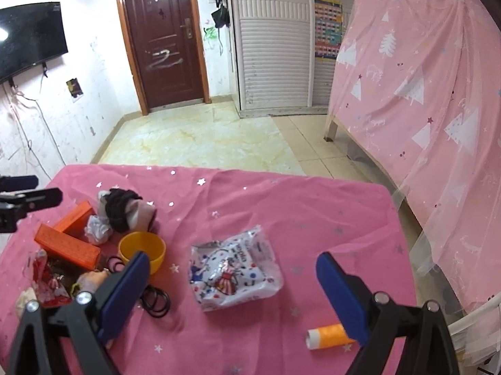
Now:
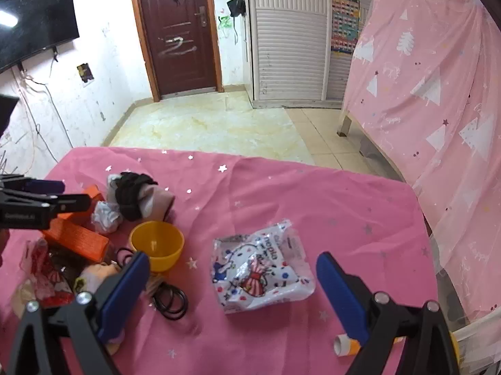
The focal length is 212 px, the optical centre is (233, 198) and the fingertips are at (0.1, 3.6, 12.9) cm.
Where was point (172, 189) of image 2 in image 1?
[156, 203]
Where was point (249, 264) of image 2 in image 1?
[222, 266]
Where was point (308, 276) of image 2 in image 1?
[274, 276]
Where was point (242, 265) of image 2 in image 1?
[216, 268]
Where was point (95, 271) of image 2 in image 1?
[89, 277]
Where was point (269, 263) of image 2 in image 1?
[238, 265]
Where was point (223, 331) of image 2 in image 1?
[203, 327]
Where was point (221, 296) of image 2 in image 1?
[197, 294]
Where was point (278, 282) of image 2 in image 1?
[248, 282]
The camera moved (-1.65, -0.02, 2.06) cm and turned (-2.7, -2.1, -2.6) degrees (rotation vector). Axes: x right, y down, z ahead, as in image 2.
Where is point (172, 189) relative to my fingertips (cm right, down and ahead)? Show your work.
In image 1: (156, 203)
Lens distortion: small
With the camera's turn undone = (156, 203) rotated by (2.7, 2.1, 2.6) degrees = (165, 190)
Disparity in x = 165 - 172 = -7 px, too small to triangulate
Depth by eye: about 22.7 cm
Right of the camera: about -6.7 cm
Down from the camera: about -0.9 cm
From the fingertips = (right, down, depth) - fingertips = (-6.7, -0.9, 22.7) - (0.1, 3.6, 12.9) = (-6.8, -4.5, 9.8) cm
Between the fingers? no
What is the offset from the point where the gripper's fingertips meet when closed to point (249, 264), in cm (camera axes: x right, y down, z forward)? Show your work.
In image 1: (222, 266)
Lens distortion: too large to triangulate
Depth by eye: about 14.0 cm
Right of the camera: about 1.1 cm
Down from the camera: about 4.6 cm
From the fingertips = (right, down, depth) - fingertips = (1.1, 4.6, 14.0) - (0.1, 3.6, 12.9) = (1.0, 1.0, 1.1) cm
Between the fingers? maybe
